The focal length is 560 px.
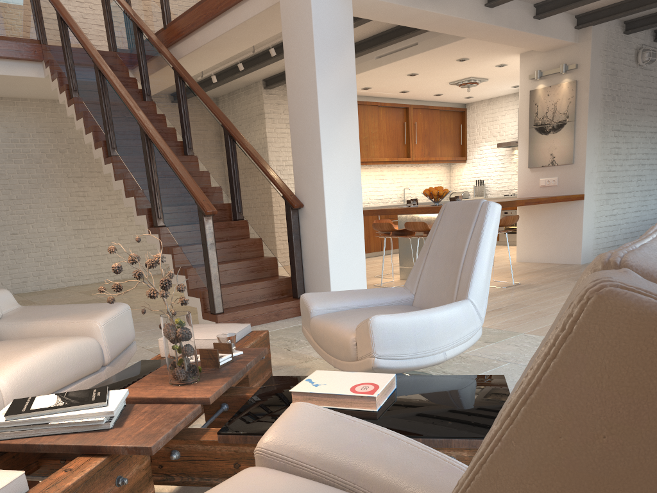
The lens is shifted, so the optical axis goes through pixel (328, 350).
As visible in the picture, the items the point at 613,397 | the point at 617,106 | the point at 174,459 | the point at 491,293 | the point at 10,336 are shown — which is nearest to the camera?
the point at 613,397

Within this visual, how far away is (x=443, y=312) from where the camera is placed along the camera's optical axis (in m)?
2.67

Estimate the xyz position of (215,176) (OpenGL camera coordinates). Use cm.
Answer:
(-127, 195, -625)

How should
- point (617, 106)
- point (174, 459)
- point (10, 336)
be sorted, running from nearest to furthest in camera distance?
1. point (174, 459)
2. point (10, 336)
3. point (617, 106)

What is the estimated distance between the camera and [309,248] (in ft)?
17.3

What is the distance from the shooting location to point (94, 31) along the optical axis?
8.83 m

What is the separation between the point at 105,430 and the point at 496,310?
3.99m

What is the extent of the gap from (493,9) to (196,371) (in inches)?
225

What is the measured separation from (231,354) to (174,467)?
0.69 metres

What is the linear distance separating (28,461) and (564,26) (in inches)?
296

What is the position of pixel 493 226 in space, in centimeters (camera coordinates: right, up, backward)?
(86, 64, -291)

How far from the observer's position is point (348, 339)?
8.86ft

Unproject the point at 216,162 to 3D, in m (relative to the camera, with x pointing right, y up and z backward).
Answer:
(-1.23, 2.08, -6.17)

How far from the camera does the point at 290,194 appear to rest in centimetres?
524

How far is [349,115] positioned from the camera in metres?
4.96

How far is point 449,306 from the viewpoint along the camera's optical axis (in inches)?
107

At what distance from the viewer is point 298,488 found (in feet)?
4.08

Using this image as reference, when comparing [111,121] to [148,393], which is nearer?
[148,393]

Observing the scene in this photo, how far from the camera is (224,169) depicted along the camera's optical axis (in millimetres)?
6071

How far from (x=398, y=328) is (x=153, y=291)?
1066 mm

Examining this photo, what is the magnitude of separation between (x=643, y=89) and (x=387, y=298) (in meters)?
6.94

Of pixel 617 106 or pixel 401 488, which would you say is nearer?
pixel 401 488

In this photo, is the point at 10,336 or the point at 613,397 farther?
the point at 10,336
